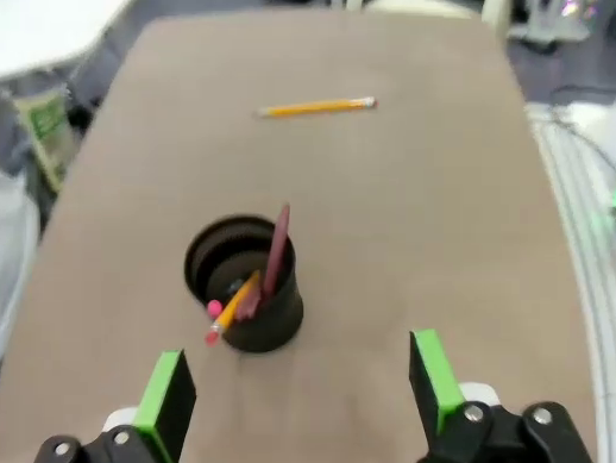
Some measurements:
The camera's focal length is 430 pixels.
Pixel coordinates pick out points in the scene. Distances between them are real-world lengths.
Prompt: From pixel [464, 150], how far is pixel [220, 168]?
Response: Best guess: 0.288 metres.

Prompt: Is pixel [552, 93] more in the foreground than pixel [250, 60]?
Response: no

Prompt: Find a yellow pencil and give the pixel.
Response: [234, 301]

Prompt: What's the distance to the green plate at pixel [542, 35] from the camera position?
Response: I can't spot any green plate.

